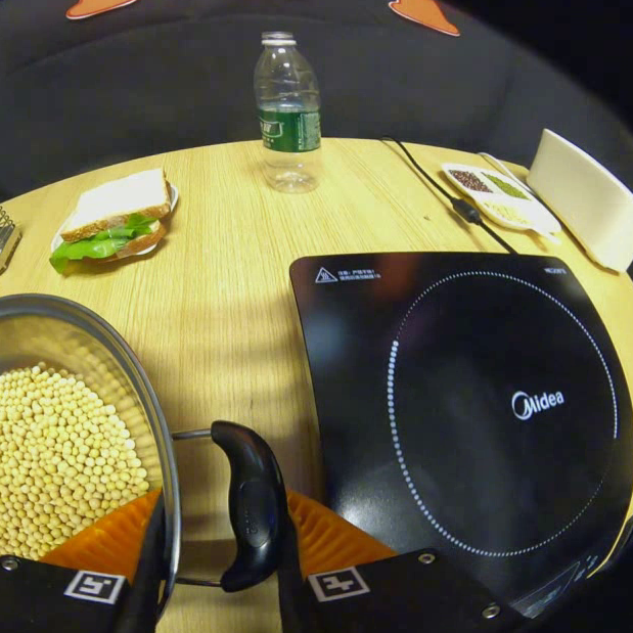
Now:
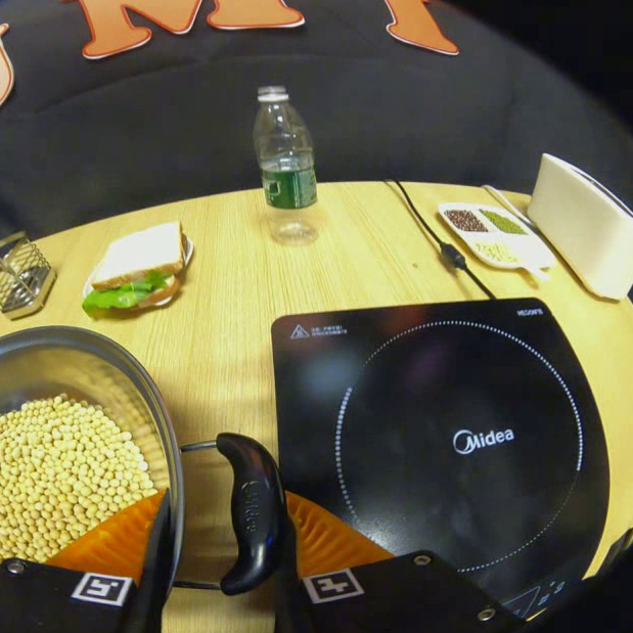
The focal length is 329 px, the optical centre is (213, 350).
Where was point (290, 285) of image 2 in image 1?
[294, 232]
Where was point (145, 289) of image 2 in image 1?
[125, 236]
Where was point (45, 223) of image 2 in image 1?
[10, 184]
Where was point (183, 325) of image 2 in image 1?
[171, 276]
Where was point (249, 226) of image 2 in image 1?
[240, 174]
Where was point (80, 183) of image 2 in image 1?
[53, 138]
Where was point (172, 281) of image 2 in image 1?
[157, 227]
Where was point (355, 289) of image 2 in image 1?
[364, 239]
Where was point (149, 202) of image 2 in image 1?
[127, 157]
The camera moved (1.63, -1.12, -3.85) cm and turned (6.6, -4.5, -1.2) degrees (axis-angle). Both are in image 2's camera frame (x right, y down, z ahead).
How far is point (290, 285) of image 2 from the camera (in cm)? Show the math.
In image 1: (294, 232)
Lens distortion: too large to triangulate
Depth by eye: about 29.7 cm
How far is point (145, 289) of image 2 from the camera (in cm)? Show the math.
In image 1: (125, 236)
Lens distortion: too large to triangulate
Depth by eye: about 29.4 cm
